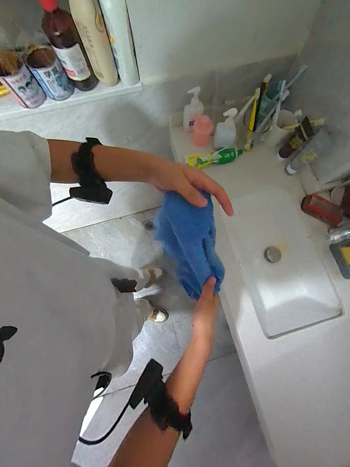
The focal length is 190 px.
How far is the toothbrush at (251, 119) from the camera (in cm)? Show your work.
Edges: (259, 87), (247, 151)
Real size parallel to the image plane ≈ 21.1 cm
Size in pixels = √((259 - 247)² + (151 - 87)²) = 65 px
Distance = focal length · real size / size in pixels = 190 · 21.1 / 65 = 61.7 cm
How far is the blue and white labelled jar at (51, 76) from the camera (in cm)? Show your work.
Edges: (32, 46), (66, 99)
Real size parallel to the image plane ≈ 16.0 cm
Size in pixels = √((66 - 32)² + (99 - 46)²) = 63 px
Distance = focal length · real size / size in pixels = 190 · 16.0 / 63 = 48.3 cm
